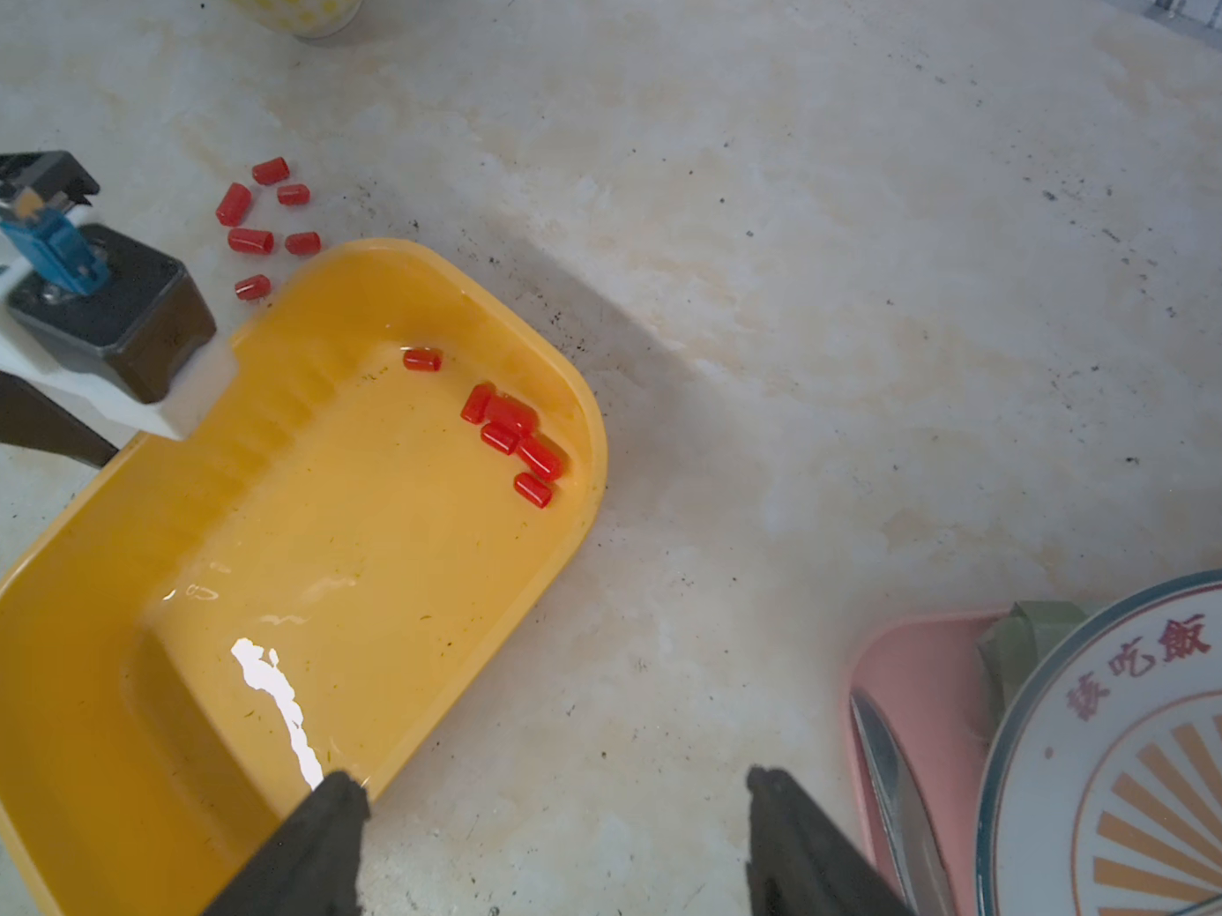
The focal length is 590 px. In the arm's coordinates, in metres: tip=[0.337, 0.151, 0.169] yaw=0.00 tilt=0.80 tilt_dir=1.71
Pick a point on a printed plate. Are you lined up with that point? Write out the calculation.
Printed plate: pixel (1189, 755)
Going straight down, the gripper lands at: (616, 708)
Error right in the picture ≈ 0.192 m
Error up in the picture ≈ -0.008 m
Picture right, in the arm's axes = (cos(yaw), sin(yaw)) = (cos(0.00), sin(0.00)) = (1.000, 0.000)
Picture up, in the arm's axes = (-sin(yaw), cos(yaw)) = (0.000, 1.000)
Move = error right × picture right + error up × picture up = 0.192 × (1.000, 0.000) + (-0.008) × (0.000, 1.000) = (0.192, -0.008) m
Target = tip + move = (0.337, 0.151) + (0.192, -0.008) = (0.529, 0.143) m
Distance to move = √(0.192² + (-0.008)²) = 0.192 m
Lined up (within 0.02 m)? 0.192 ≥ 0.02, so no
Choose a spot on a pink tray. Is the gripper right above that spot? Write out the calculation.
Pink tray: pixel (932, 681)
Going straight down, the gripper lands at: (616, 708)
Error right in the picture ≈ 0.121 m
Error up in the picture ≈ 0.012 m
Picture right, in the arm's axes = (cos(yaw), sin(yaw)) = (cos(0.00), sin(0.00)) = (1.000, 0.000)
Picture up, in the arm's axes = (-sin(yaw), cos(yaw)) = (0.000, 1.000)
Move = error right × picture right + error up × picture up = 0.121 × (1.000, 0.000) + 0.012 × (0.000, 1.000) = (0.121, 0.012) m
Target = tip + move = (0.337, 0.151) + (0.121, 0.012) = (0.458, 0.163) m
Distance to move = √(0.121² + 0.012²) = 0.122 m
Lined up (within 0.02 m)? 0.122 ≥ 0.02, so no
